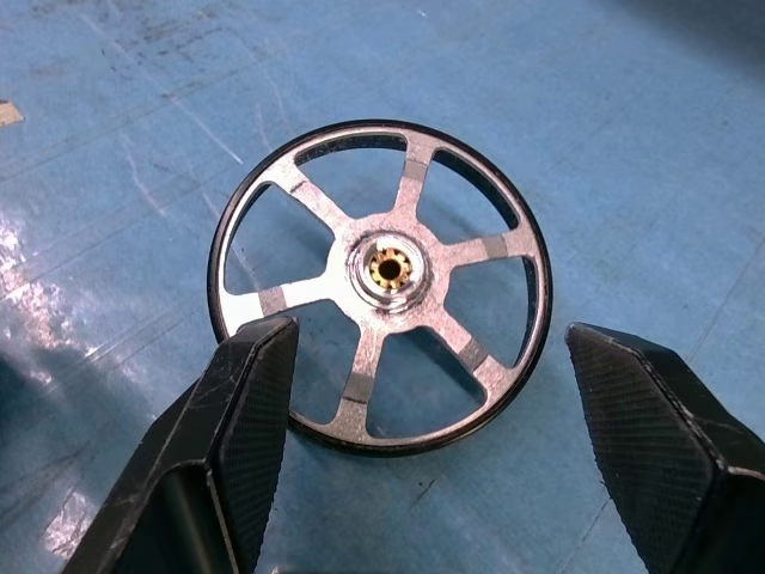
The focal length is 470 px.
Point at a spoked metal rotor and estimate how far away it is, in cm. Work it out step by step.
Position in the image: (386, 275)
Edge pixels: (273, 151), (495, 415)
Apparent size = sqrt((495 - 273)^2 + (415 - 151)^2) = 345 px
Physical size: about 8.6 cm
Depth = focal length * physical size / apparent size = 470 * 8.6 / 345 = 11.7 cm
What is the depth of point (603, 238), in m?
0.165
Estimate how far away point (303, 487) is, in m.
0.114
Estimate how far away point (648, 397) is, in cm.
7.4
